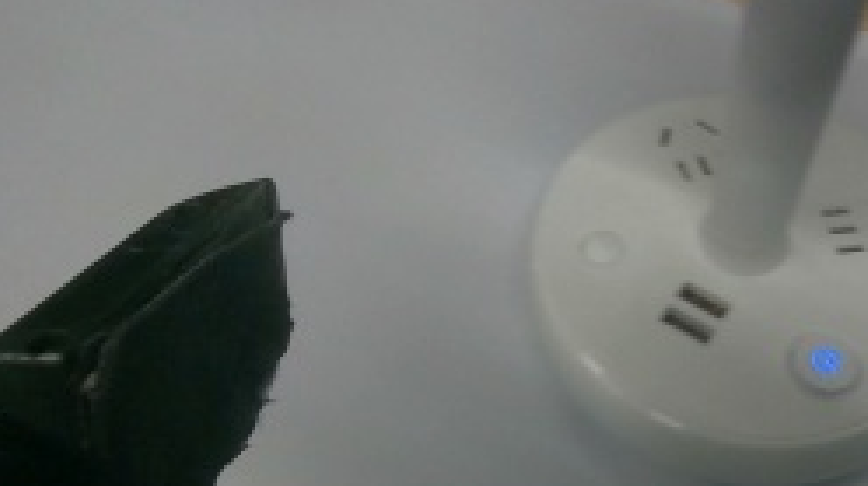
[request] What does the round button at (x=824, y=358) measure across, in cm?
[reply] 1.6
